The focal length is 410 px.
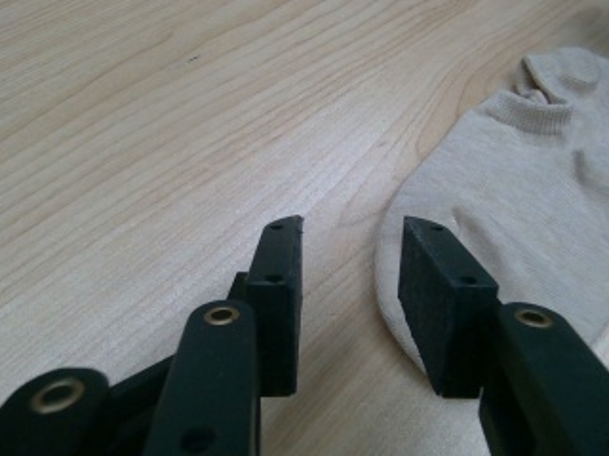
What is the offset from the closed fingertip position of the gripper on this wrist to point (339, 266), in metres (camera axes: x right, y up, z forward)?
(0.001, -0.006, 0.031)

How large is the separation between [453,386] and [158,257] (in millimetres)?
105

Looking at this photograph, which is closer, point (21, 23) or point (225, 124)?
point (225, 124)

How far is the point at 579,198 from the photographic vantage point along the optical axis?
15.4 cm

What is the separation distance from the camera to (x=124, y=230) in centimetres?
14.8

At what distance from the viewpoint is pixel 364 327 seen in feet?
0.44

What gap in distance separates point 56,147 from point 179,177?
0.172 ft

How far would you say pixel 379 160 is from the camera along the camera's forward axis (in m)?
0.17

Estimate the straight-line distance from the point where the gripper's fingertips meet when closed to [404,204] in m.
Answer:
0.05

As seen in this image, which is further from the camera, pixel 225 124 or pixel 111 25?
pixel 111 25

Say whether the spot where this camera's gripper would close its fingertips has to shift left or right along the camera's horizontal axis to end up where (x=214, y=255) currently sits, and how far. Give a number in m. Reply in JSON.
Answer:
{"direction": "left", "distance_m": 0.043}

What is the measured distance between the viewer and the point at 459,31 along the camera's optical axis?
8.20 inches

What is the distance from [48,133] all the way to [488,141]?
0.18 m

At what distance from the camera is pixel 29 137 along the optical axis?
0.547ft

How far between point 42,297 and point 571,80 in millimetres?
222

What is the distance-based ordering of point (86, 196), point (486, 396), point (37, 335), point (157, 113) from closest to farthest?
point (486, 396) < point (37, 335) < point (86, 196) < point (157, 113)

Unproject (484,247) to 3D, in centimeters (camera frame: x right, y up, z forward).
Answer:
(6.1, -0.7, 13.8)

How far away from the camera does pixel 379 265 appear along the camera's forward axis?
0.14 metres

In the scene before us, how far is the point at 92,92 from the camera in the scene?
0.18 m

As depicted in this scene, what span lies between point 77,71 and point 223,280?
0.405ft

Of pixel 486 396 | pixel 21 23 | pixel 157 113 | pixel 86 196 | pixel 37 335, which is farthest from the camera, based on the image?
pixel 21 23

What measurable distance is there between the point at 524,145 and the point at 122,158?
0.529 ft

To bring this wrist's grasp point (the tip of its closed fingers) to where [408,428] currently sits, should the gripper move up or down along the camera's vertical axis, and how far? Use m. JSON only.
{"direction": "down", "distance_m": 0.051}

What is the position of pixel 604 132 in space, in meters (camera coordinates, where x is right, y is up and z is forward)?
(0.125, 0.040, 0.168)

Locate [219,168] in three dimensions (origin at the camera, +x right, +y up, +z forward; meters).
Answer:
(-0.033, 0.023, 0.163)

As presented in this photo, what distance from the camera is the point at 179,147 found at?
0.17m

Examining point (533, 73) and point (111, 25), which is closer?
point (533, 73)
